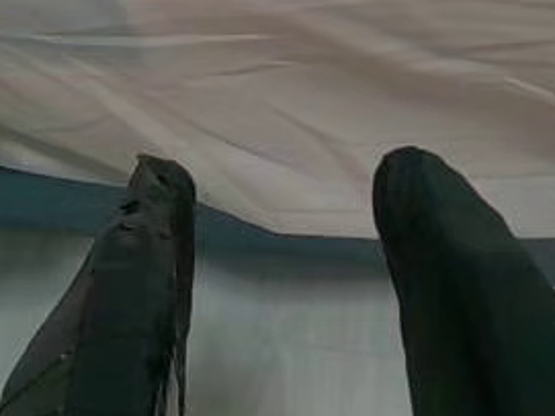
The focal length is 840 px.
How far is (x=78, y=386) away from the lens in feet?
0.22

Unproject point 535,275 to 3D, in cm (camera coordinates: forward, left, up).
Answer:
(8.1, -2.4, -0.6)

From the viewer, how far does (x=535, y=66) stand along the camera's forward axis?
9.73 inches

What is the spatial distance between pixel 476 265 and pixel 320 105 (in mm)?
205

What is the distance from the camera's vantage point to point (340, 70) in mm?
264

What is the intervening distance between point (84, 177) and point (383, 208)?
0.26 m

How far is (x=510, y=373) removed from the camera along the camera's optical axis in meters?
0.07

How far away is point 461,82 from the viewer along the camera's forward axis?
260 mm

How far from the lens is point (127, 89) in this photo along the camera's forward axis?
0.959 ft

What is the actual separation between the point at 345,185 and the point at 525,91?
0.278ft

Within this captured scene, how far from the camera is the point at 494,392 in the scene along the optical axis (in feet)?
0.23

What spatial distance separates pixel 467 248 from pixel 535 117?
0.656 ft

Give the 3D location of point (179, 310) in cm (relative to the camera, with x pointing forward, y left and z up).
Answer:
(8.4, 1.0, -1.0)

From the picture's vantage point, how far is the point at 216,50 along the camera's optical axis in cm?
26.6

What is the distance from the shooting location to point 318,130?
29.4 cm

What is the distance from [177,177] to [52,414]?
0.142 feet

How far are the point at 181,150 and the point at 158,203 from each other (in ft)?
0.74

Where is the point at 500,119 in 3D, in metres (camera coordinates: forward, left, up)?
(0.275, -0.071, 0.029)
